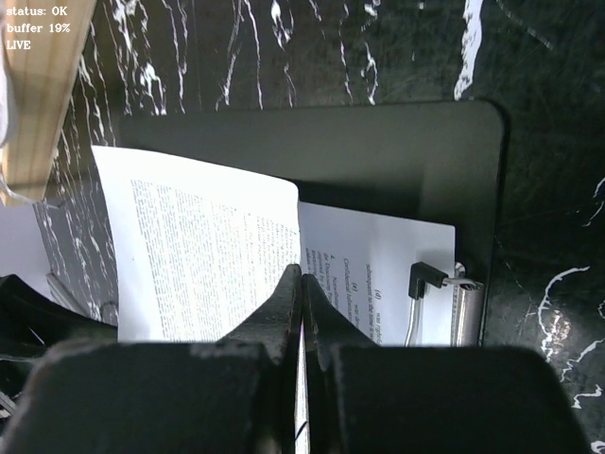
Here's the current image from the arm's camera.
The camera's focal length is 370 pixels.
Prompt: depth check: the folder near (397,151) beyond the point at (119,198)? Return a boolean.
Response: False

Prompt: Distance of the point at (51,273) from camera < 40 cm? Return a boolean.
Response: False

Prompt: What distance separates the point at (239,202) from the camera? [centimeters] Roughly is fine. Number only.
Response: 23

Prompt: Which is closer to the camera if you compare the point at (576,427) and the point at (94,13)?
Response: point at (576,427)

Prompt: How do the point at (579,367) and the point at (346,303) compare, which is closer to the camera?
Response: point at (579,367)

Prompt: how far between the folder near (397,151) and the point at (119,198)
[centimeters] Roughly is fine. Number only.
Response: 29

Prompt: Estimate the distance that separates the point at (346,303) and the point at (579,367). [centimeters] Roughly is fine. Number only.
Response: 10

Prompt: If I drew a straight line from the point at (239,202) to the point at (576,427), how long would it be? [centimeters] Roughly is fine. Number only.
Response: 21

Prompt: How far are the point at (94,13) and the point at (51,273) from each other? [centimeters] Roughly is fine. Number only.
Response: 66

